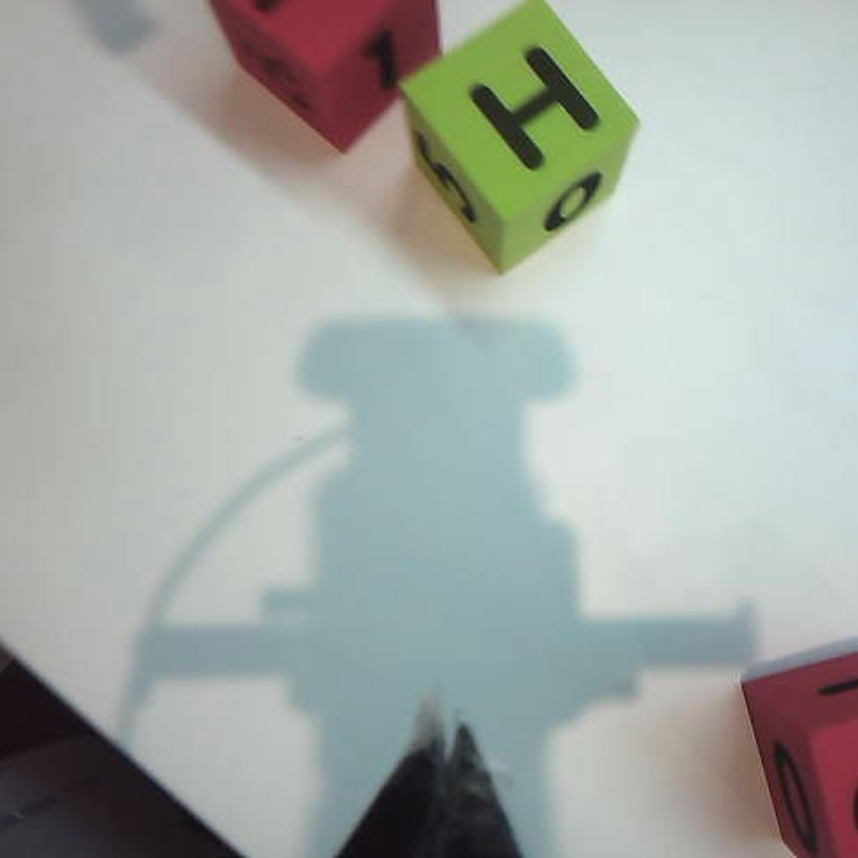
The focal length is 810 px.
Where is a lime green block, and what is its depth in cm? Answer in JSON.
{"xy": [522, 133], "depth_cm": 23.3}
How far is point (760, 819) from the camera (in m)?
0.258
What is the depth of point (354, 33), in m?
0.236
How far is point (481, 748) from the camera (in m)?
0.256
